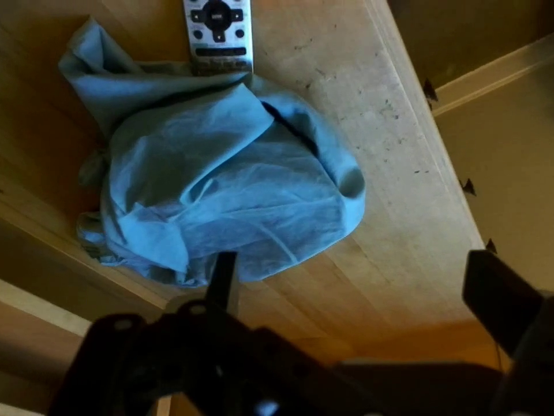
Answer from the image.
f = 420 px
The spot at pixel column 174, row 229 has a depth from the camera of 41.4 centimeters.
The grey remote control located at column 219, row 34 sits 33.1 centimeters from the camera.
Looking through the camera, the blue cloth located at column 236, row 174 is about 32.9 centimeters away.
